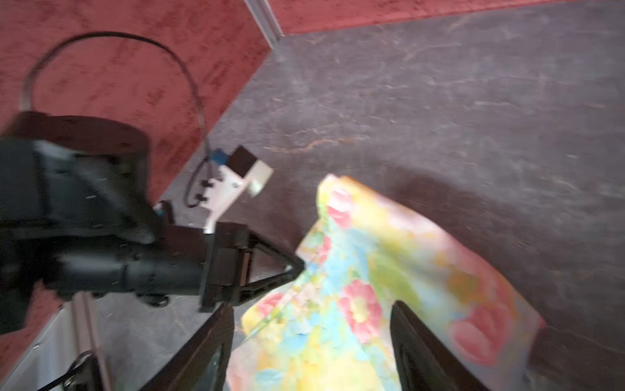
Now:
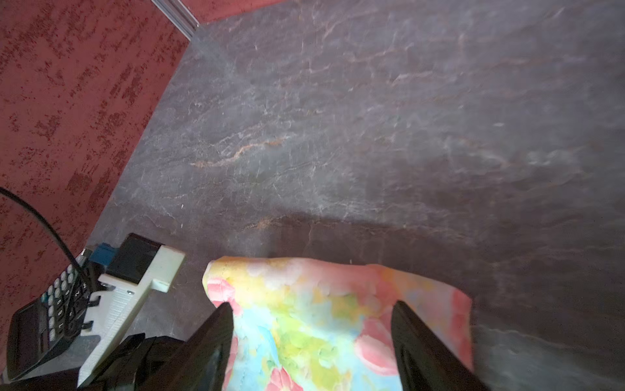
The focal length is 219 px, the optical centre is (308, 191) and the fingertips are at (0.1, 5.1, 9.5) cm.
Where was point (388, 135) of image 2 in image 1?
[460, 150]
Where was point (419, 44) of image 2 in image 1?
[499, 79]
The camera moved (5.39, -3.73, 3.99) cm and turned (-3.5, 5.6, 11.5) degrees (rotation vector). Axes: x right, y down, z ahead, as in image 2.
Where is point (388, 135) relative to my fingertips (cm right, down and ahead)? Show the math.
In image 1: (460, 150)
Lens distortion: small
With the camera's turn undone = (460, 150) rotated by (3.5, -5.6, -11.5) degrees = (421, 112)
Shift in x = 421 - 388 = 33 px
Pixels from centre = 421 - 308 = 113 px
Depth = (focal length · move right - pixels from centre · move ahead) / shift = (219 · 5.39 - 113 · 3.99) / 33 = (1180.41 - 450.87) / 33 = 729.54 / 33 = 22.1 cm
Right of the camera ≈ 8.1 cm
Down from the camera ≈ -5.3 cm
From the fingertips = (right, down, depth) - fingertips = (8.1, -5.3, 22.1) - (0.1, 5.1, 9.5) = (8.0, -10.4, 12.6) cm
Between the fingers? no
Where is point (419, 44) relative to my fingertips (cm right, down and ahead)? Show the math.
In image 1: (499, 79)
Lens distortion: small
With the camera's turn undone = (499, 79) rotated by (3.5, -5.6, -11.5) degrees = (445, 37)
Shift in x = 445 - 419 = 26 px
Pixels from centre = 445 - 308 = 137 px
Depth = (focal length · move right - pixels from centre · move ahead) / shift = (219 · 5.39 - 137 · 3.99) / 26 = (1180.41 - 546.63) / 26 = 633.78 / 26 = 24.4 cm
Right of the camera ≈ 12.4 cm
Down from the camera ≈ -15.3 cm
From the fingertips = (right, down, depth) - fingertips = (12.4, -15.3, 24.4) - (0.1, 5.1, 9.5) = (12.3, -20.4, 14.9) cm
Between the fingers? no
